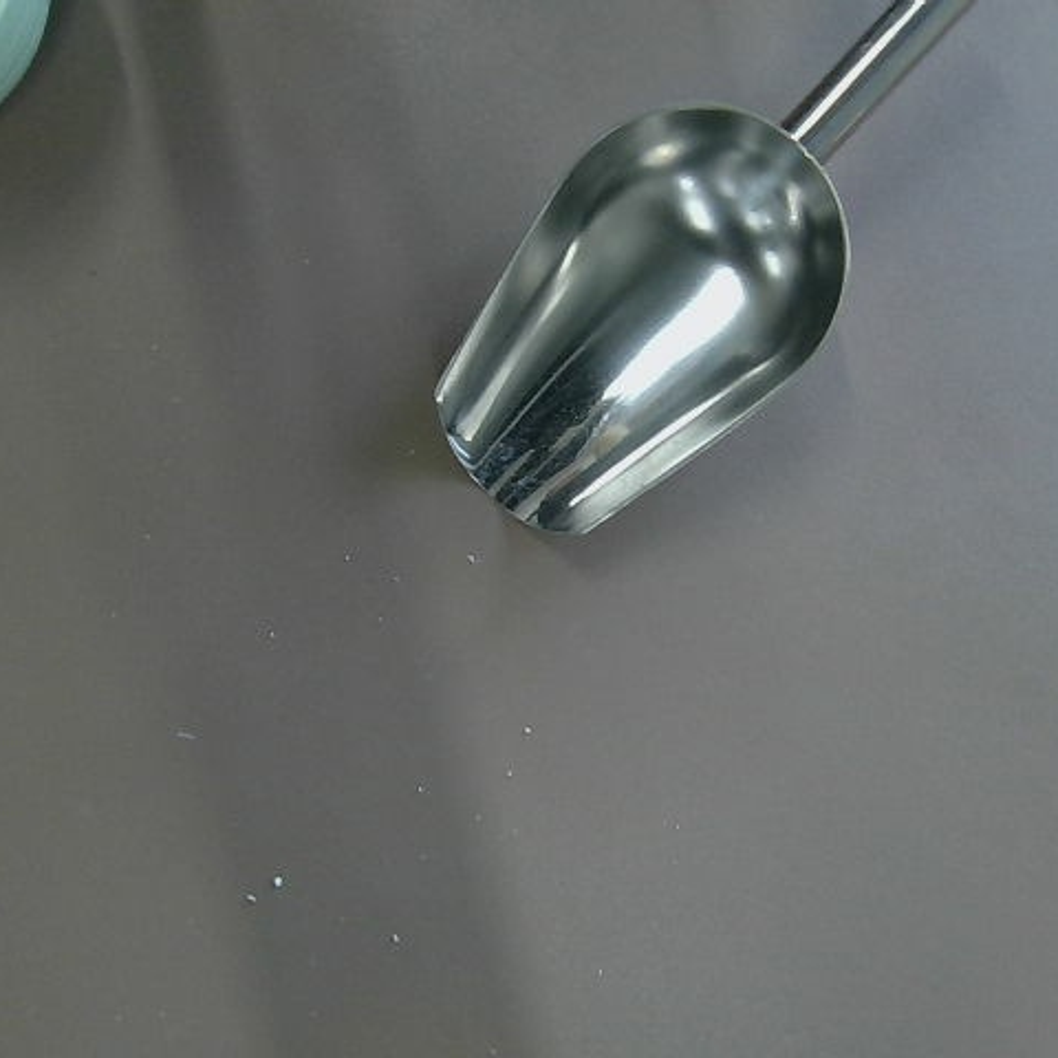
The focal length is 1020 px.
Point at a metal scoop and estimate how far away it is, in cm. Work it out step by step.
Position in the image: (657, 307)
Opposite edges: (584, 157), (832, 317)
Apparent size = sqrt((832 - 584)**2 + (317 - 157)**2) = 295 px
Actual size ~ 9.3 cm
Depth = focal length * actual size / apparent size = 1020 * 9.3 / 295 = 32.2 cm
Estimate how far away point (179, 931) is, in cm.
35.8
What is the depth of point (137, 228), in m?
0.365
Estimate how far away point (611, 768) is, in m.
0.354
